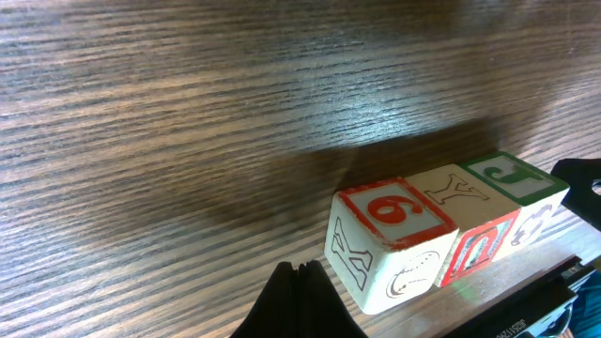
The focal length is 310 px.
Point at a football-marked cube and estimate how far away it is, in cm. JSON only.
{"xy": [391, 235], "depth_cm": 8.7}
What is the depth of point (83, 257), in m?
0.075
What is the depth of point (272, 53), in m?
0.069
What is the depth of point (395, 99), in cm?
9.2
